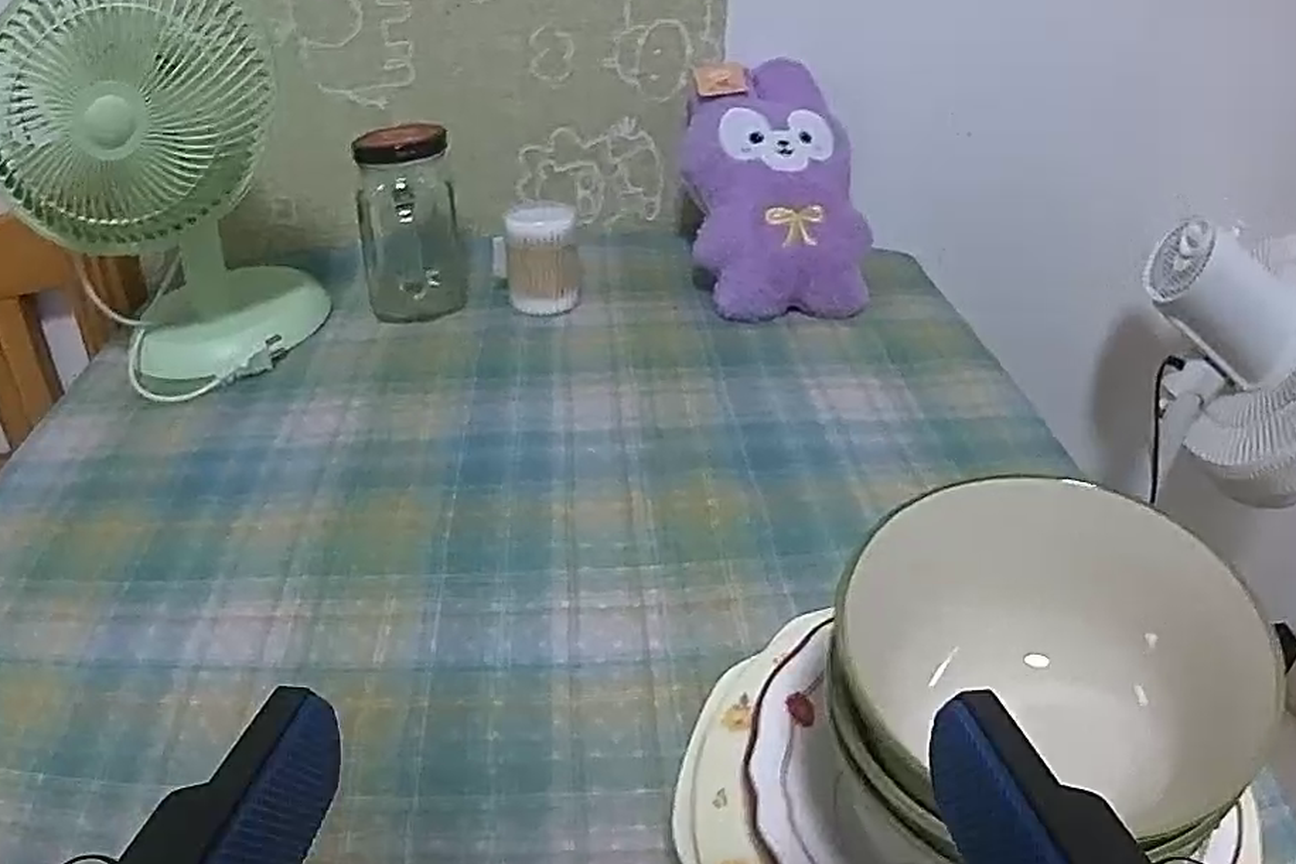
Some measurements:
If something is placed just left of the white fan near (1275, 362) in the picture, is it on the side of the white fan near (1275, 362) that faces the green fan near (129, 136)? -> yes
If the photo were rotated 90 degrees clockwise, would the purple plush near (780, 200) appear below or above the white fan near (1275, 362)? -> above
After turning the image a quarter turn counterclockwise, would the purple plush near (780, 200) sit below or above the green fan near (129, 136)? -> above
